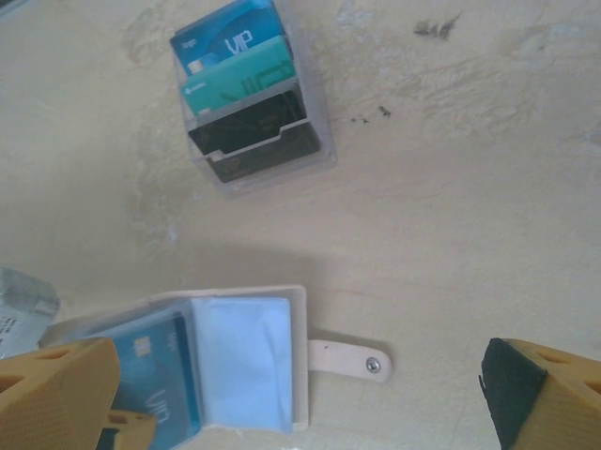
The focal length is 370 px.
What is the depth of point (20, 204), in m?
0.452
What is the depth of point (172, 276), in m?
0.334
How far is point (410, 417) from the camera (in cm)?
23.3
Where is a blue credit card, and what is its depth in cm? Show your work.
Position in the image: (264, 66)
Edge pixels: (230, 59), (246, 96)
Size in the image = √((246 − 230)² + (96 − 59)²) = 40 px
Actual size ≈ 3.0 cm
Distance = focal length × actual size / size in the image = 370 × 3.0 / 40 = 27.8 cm
